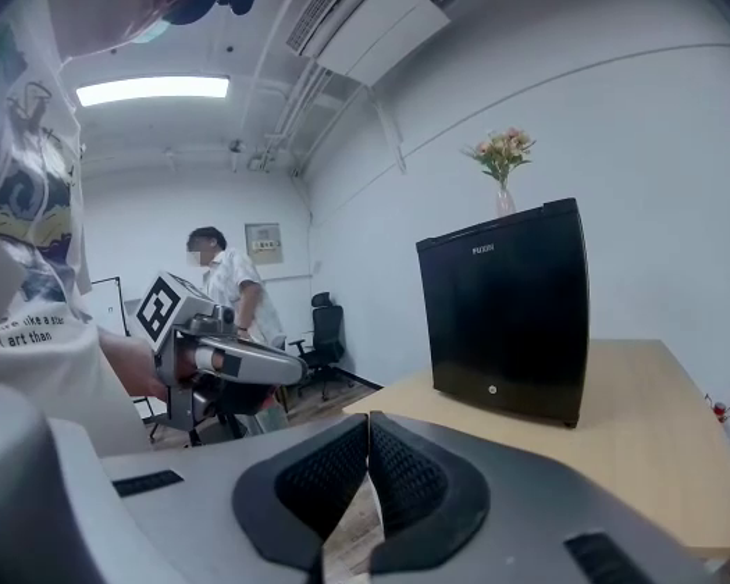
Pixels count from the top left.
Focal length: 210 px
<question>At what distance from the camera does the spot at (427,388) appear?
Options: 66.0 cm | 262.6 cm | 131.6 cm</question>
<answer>66.0 cm</answer>
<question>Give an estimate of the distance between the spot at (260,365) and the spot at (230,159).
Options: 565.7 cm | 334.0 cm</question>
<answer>334.0 cm</answer>
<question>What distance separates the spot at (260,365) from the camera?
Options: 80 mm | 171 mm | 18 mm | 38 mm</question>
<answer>171 mm</answer>
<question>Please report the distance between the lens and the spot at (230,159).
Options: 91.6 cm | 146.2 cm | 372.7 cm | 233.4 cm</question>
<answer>233.4 cm</answer>
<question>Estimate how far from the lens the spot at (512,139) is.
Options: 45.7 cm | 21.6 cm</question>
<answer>45.7 cm</answer>
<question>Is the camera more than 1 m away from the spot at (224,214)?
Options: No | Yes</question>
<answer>Yes</answer>
